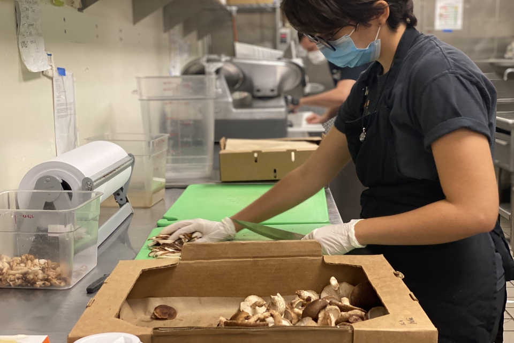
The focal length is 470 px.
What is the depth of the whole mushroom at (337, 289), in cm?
90.7
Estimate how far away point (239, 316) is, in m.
0.77
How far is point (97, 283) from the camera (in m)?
1.03
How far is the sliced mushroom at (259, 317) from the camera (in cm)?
75.8
